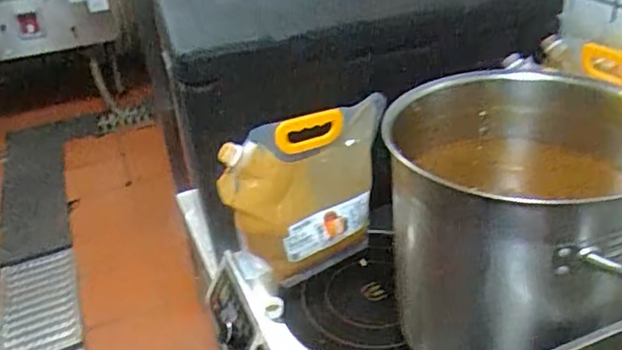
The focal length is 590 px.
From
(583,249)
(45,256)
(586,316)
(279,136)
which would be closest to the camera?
(583,249)

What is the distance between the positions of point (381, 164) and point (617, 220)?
41.3 centimetres

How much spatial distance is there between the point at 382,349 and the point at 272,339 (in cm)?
16.3

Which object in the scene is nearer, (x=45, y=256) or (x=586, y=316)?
(x=586, y=316)

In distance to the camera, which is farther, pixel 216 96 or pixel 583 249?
pixel 216 96

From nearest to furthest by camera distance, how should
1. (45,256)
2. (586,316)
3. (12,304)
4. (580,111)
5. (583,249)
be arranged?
(583,249) → (586,316) → (580,111) → (12,304) → (45,256)

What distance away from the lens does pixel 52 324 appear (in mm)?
2247

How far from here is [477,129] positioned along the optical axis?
815 millimetres

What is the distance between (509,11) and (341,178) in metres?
0.479

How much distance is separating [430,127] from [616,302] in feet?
1.013

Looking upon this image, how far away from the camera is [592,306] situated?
62.9cm

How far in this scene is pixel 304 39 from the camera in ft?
3.113

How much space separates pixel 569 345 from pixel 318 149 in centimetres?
43.3

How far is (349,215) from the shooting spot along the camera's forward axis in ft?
3.008

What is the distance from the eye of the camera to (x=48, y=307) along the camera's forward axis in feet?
7.666

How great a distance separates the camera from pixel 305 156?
874 mm

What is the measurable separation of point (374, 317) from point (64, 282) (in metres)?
1.984

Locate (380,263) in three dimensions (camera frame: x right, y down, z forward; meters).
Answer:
(0.113, 0.145, 0.956)

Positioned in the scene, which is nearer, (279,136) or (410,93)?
(410,93)

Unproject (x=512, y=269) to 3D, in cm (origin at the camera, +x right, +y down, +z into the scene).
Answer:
(21.2, 10.0, 62.2)

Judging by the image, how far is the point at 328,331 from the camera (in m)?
0.850

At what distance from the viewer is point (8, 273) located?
2.470 m

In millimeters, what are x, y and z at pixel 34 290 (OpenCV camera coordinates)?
(-1153, 482, 2421)
